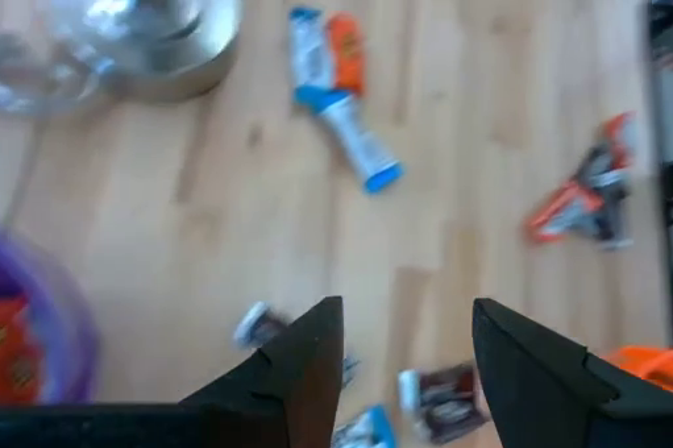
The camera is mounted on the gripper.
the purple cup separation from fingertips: 171 mm.
